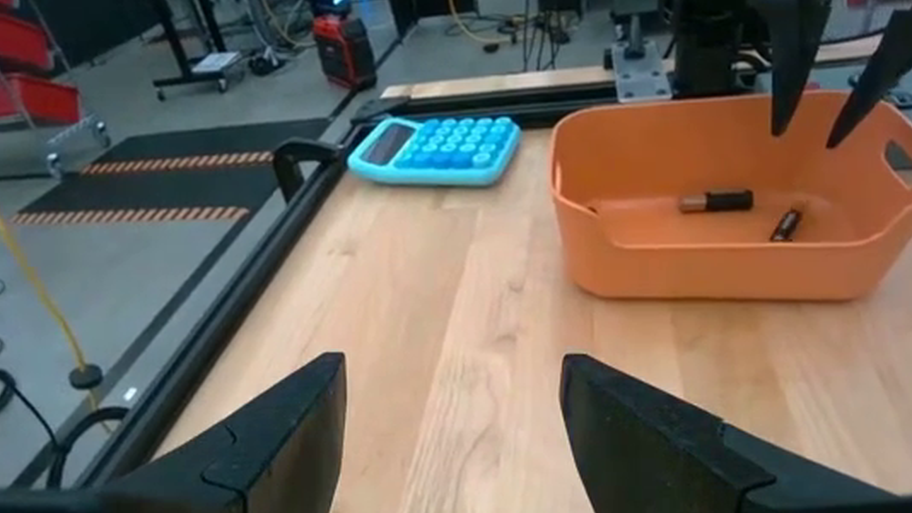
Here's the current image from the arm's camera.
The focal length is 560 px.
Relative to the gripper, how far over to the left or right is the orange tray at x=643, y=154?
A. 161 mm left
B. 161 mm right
B.
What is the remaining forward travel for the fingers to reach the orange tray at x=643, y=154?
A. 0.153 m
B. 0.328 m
B.
